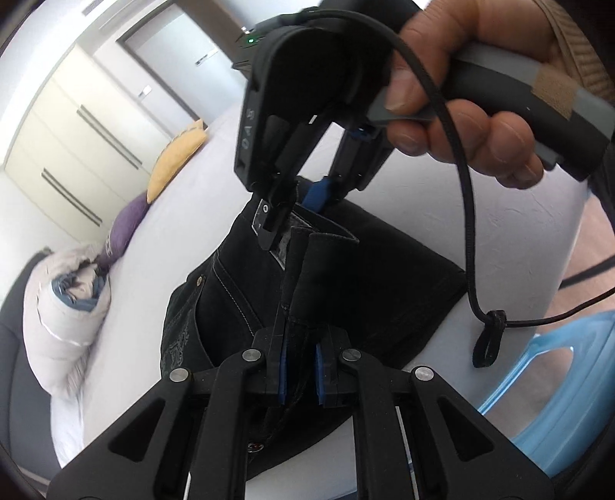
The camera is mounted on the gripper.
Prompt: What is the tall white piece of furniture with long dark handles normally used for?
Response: It is normally used for storing clothes and other belongings.

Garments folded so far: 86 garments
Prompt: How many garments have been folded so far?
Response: So far, 86 garments have been folded.

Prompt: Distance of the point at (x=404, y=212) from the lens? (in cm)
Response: ~20.5 centimeters

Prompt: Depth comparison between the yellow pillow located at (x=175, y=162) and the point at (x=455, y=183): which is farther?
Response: the yellow pillow located at (x=175, y=162)

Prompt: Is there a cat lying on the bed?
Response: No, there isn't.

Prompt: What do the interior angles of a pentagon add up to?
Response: The interior angles of a pentagon add up to 540 degrees.

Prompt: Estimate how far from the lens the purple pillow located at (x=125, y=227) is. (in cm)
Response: ~96.0 centimeters

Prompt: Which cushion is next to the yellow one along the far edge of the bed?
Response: The purple cushion is next to the yellow one.

